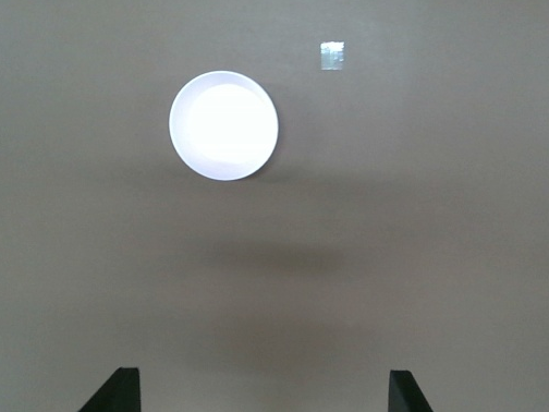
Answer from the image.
Q1. how far is the point at (548,177) from the point at (151,64) in real life
Report lengths in inches.
A1. Roughly 19.9 inches

Q2. Report the depth value at the point at (474,324). Report lengths in inches.
A2. Roughly 22.6 inches

Q3. What's the distance to the point at (151,64) from the camera position? Report lengths in inches.
A3. Roughly 19.9 inches

Q4. distance from camera to the point at (163,153)? Report lengths in inches.
A4. Roughly 21.0 inches

Q5. How far from the camera would you say the point at (113,232) is? Report lengths in inches.
A5. Roughly 22.2 inches

